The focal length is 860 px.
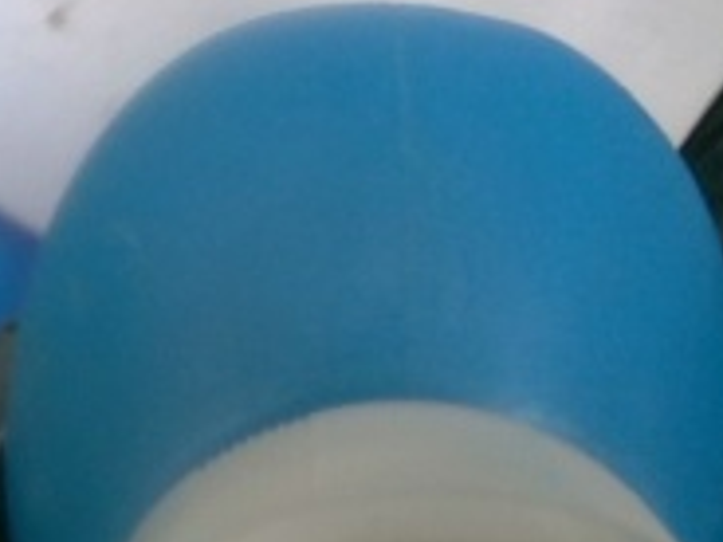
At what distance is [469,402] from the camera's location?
0.077 metres

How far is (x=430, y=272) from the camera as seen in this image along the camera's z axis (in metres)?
0.081

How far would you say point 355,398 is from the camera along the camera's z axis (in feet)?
0.248

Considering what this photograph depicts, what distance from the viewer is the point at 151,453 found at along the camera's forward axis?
0.255 ft

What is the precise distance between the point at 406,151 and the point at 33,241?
309 mm

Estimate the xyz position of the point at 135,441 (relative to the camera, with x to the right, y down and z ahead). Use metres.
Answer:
(-0.022, 0.016, 0.079)

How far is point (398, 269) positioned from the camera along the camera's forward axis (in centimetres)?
8.1

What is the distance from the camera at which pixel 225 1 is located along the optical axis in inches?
14.14

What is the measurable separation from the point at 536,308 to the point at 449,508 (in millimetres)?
28

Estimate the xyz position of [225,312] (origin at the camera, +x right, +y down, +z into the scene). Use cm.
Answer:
(-1.3, 0.4, 8.0)

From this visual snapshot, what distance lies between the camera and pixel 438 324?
0.079m

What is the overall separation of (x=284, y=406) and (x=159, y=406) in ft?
0.042

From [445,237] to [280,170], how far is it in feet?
0.058

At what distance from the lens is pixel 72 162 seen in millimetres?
365

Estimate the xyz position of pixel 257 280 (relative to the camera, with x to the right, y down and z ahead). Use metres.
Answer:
(-0.010, 0.001, 0.081)

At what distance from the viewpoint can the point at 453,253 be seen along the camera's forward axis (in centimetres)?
8.3
